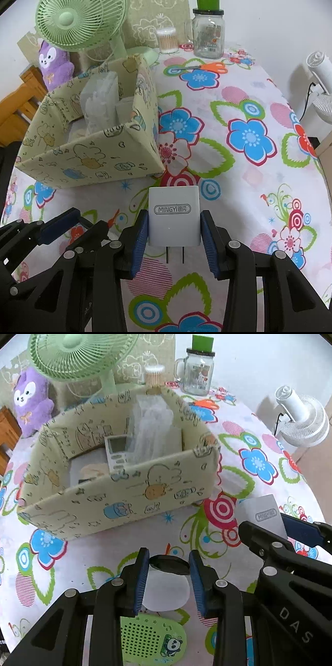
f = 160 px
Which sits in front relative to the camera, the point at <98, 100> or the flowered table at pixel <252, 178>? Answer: The point at <98, 100> is the nearer one.
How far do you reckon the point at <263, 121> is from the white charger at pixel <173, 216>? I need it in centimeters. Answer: Straight line: 22.0 cm.
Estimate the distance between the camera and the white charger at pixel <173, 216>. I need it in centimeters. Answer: I'd say 11.0 cm.
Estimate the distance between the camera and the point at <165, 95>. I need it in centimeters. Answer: Close to 27.8 cm.
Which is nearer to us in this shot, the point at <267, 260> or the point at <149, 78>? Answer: It's the point at <267, 260>.
